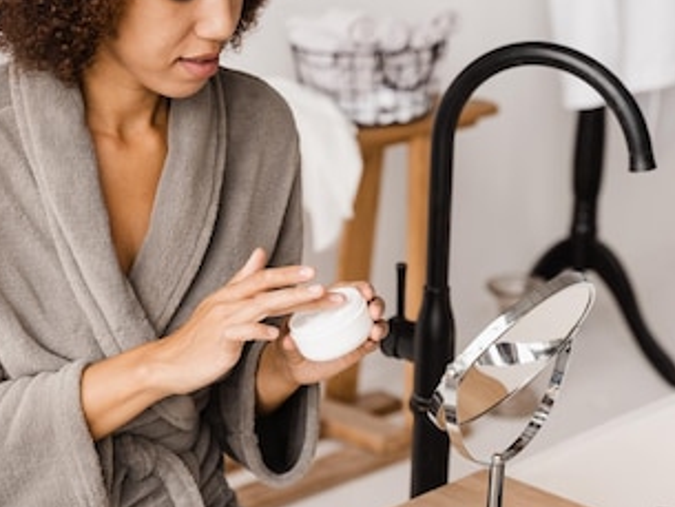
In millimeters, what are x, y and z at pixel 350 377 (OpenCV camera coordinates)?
(24, 228, 3293)

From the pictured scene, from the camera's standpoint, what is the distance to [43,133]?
1.66 metres

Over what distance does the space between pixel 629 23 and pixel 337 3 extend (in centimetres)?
57

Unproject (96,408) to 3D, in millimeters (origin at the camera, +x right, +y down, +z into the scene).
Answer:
(-217, 139, 1598)

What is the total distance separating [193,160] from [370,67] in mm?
1223

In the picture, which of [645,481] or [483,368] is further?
[645,481]

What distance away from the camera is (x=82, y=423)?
5.21 ft

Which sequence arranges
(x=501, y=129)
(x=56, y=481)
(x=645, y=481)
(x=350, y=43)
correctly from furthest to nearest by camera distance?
(x=501, y=129) > (x=350, y=43) > (x=645, y=481) > (x=56, y=481)

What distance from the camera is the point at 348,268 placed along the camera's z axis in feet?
10.3

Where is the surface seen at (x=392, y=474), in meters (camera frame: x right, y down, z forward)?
(0.10, 0.39, 3.14)

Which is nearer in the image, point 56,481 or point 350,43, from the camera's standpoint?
point 56,481

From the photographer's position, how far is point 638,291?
412cm

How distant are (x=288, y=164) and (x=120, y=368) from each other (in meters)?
0.36

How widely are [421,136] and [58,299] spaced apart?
1.43 metres

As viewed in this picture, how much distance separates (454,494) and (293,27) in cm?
157

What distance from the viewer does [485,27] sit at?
3.61m

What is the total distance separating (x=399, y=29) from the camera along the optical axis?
9.65ft

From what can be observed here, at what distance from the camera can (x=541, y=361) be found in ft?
4.14

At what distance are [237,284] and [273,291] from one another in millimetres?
29

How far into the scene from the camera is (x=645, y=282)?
4.19m

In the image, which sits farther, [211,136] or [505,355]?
[211,136]

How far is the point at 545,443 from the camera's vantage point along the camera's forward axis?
326cm

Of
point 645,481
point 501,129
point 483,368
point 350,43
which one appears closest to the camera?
point 483,368
